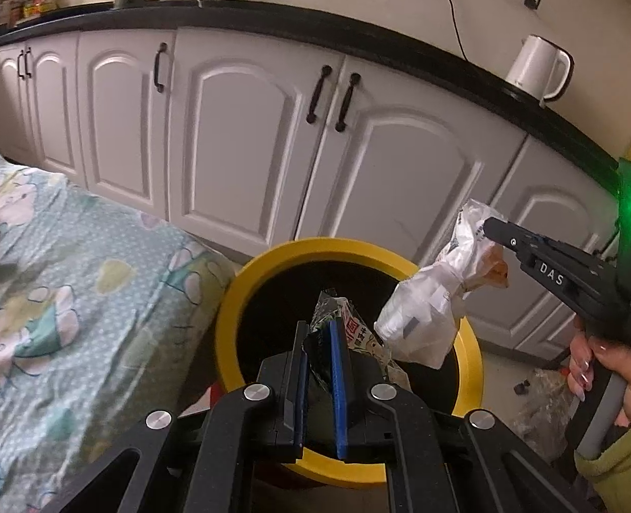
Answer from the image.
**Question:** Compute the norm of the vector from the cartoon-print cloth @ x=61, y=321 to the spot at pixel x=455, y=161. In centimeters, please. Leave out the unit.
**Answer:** 66.9

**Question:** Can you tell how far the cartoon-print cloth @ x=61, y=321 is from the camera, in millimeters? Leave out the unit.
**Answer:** 160

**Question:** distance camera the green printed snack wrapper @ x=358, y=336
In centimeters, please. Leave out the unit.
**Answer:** 14.6

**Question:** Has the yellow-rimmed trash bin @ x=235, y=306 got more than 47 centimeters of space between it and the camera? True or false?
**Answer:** false

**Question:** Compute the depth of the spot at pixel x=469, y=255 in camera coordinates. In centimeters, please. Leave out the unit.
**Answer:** 23.6

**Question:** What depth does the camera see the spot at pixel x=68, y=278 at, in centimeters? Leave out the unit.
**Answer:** 18.8

